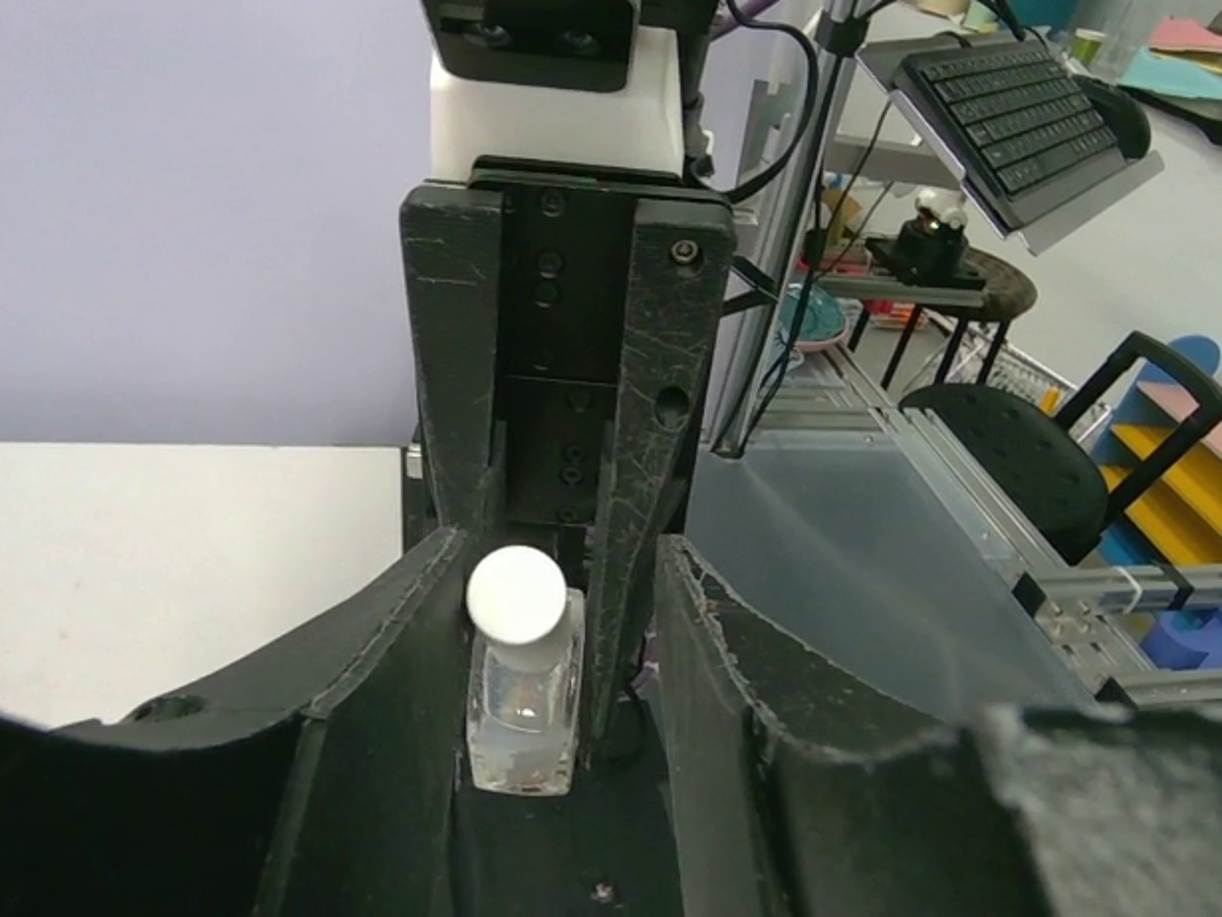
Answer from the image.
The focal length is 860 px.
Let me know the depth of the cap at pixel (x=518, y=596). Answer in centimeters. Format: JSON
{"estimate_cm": 13.5}

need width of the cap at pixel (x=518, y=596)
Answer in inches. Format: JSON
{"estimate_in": 0.6}

